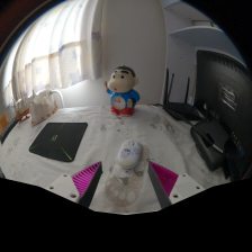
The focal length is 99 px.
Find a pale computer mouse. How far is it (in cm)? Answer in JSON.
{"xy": [127, 159], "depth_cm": 24.4}
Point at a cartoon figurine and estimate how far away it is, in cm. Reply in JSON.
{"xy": [123, 90], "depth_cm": 36.9}
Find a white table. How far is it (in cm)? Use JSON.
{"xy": [112, 126], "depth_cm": 38.8}
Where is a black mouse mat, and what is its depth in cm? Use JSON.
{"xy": [61, 141], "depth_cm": 30.7}
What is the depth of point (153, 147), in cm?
30.5
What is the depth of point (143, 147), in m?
0.305
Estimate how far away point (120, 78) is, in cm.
34.7
